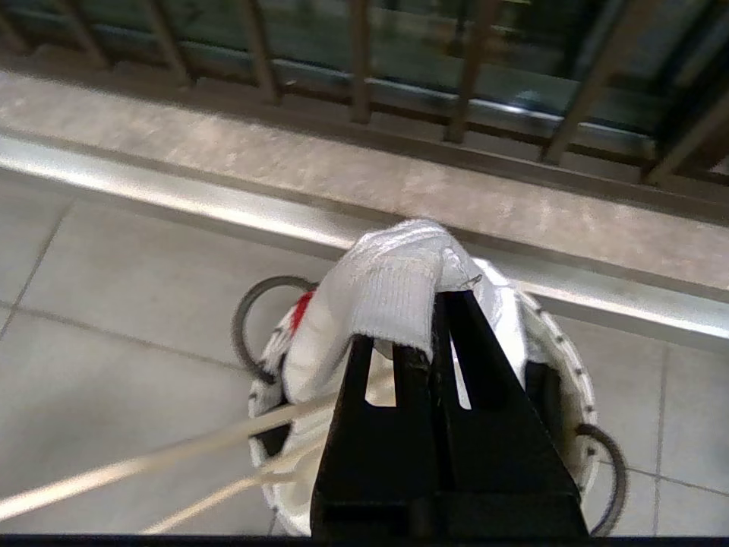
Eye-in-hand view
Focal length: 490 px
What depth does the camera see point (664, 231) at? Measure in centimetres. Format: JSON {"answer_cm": 65.1}
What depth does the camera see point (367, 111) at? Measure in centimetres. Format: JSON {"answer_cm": 64.8}
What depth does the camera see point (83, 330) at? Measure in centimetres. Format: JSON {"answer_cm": 93.2}
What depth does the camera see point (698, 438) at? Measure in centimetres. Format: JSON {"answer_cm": 82.2}
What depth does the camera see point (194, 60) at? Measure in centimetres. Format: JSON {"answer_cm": 68.1}
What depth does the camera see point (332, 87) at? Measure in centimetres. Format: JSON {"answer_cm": 68.0}
